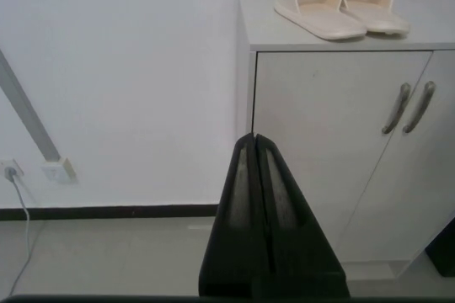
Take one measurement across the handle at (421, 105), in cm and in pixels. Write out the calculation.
Real size ≈ 7.6 cm
Edges: (407, 133), (433, 82)
Apparent size = √((433 - 407)² + (133 - 82)²) = 57 px
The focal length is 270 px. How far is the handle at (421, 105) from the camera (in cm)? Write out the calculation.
Distance from the camera = focal length · real size / apparent size = 270 · 7.6 / 57 = 36.0 cm
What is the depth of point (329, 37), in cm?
30.8
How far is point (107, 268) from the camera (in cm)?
75.4
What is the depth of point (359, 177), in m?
0.458
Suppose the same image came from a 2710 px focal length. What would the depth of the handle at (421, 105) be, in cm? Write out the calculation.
Distance from the camera = focal length · real size / apparent size = 2710 · 7.6 / 57 = 361.3 cm
